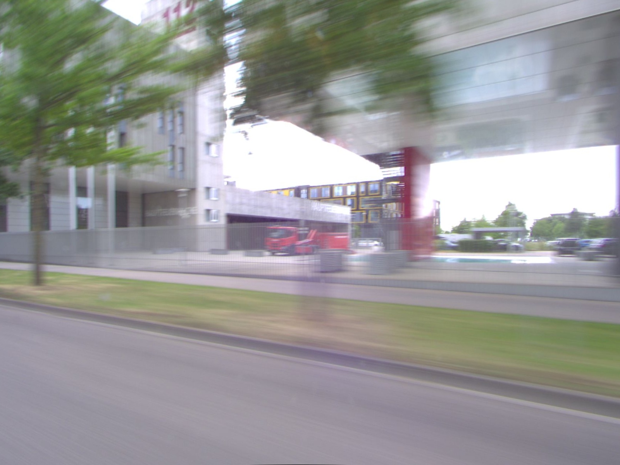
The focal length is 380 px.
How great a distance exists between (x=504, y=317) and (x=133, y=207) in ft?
151

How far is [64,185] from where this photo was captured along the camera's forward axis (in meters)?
39.1

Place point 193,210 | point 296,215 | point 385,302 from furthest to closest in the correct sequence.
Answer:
point 296,215, point 193,210, point 385,302

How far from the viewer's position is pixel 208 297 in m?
10.2

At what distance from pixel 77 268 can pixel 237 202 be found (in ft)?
94.9

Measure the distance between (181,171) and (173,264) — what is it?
24766 mm

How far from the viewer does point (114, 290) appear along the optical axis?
36.8 feet

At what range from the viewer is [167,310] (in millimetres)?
7514

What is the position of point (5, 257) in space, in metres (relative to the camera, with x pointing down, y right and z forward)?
(1.78, -22.90, 27.73)

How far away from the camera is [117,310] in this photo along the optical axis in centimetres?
756

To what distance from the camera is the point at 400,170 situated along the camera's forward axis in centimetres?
2469

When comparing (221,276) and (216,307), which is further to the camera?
(221,276)

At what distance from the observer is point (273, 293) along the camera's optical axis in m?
11.3

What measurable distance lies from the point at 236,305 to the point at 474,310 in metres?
5.57

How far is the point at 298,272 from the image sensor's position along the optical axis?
16.5 metres

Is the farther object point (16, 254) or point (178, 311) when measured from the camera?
point (16, 254)

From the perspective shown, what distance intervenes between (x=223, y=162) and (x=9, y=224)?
22464 millimetres

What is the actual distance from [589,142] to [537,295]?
17.6 m

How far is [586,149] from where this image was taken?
24831 millimetres

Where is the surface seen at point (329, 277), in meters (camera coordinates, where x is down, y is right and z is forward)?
(1.63, 0.71, 14.44)

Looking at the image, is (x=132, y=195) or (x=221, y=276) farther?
(x=132, y=195)

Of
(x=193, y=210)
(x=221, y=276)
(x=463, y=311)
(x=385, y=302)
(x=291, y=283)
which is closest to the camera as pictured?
(x=463, y=311)

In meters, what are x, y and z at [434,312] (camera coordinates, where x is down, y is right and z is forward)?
(1.72, 2.75, 8.51)
